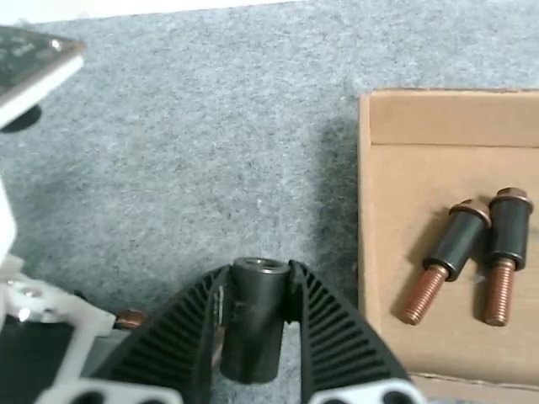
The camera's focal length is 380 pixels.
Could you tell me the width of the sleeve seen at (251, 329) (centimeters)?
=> 1.7 centimetres
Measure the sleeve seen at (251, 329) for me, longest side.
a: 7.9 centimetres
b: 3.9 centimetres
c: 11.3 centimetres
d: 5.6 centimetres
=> b
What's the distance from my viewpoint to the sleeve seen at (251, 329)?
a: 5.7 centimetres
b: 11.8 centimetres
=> b
